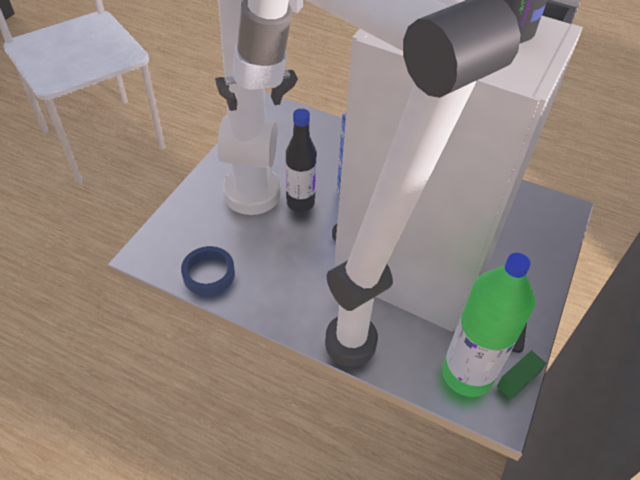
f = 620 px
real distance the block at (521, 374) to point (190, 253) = 24.5 in
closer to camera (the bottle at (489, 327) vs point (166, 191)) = The bottle at (489, 327)
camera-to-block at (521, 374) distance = 40.1 in
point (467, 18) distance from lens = 20.1 in
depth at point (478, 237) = 35.9 in
